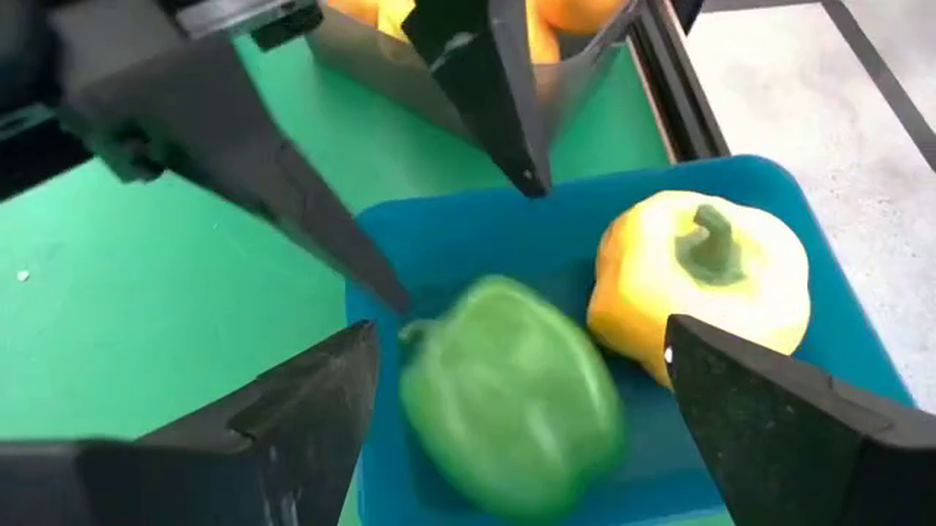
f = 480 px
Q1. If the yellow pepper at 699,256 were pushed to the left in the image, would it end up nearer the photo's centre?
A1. yes

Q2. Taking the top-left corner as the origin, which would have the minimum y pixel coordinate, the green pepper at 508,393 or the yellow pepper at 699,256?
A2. the yellow pepper

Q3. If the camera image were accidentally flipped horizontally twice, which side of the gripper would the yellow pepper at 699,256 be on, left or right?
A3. right

